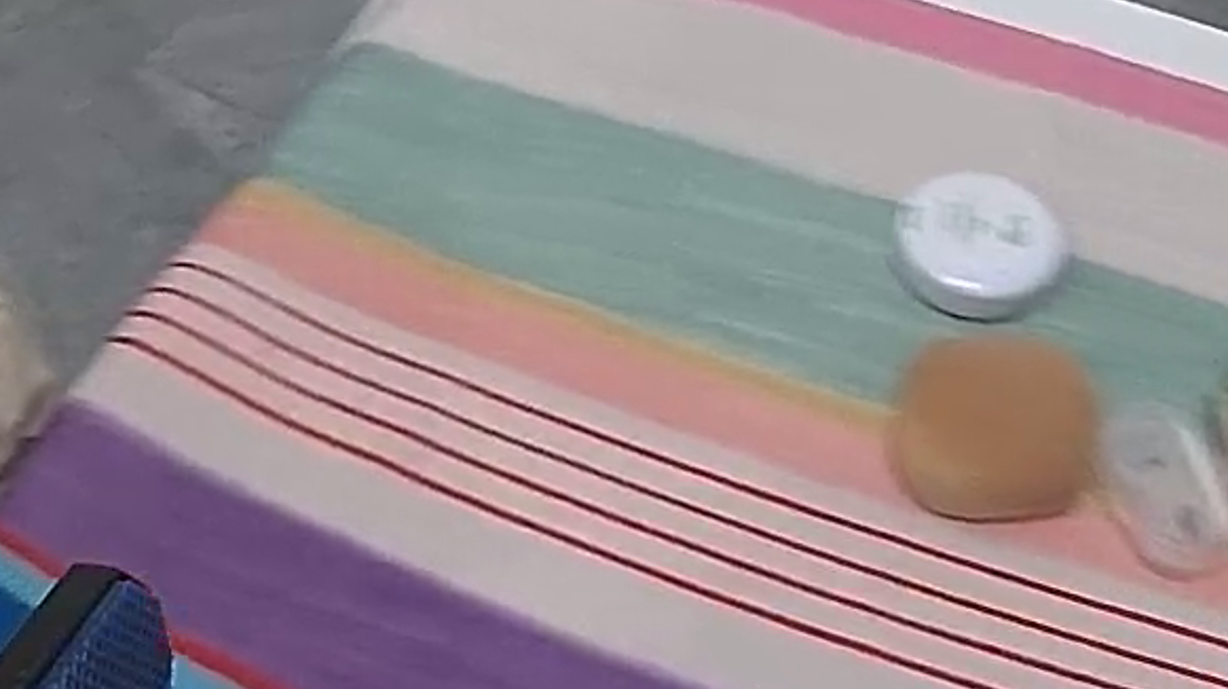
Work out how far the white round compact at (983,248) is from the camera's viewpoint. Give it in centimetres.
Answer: Roughly 43.3 cm.
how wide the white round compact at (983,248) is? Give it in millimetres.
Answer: About 61 mm, judging by the image.
